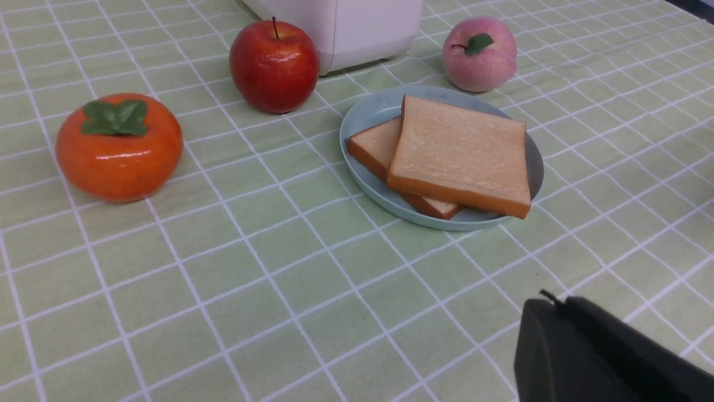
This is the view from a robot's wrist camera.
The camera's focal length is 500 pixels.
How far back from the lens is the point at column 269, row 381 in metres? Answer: 0.297
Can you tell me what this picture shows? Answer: It shows a table with a green checked surface holding two slices of bread on a grey plate, a red apple, an orange-red fruit with green leaves on top, a pink fruit and part of a pale container.
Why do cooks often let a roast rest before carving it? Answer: Resting helps the meat hold on to its juices when it is cut.
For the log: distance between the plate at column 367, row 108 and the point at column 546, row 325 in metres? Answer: 0.404
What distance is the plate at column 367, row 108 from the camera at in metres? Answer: 0.486
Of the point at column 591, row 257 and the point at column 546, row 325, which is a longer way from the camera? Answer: point at column 591, row 257
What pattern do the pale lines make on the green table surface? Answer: A grid of squares
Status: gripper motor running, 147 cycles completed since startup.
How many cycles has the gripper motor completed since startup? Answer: It has completed 147 cycles since startup.
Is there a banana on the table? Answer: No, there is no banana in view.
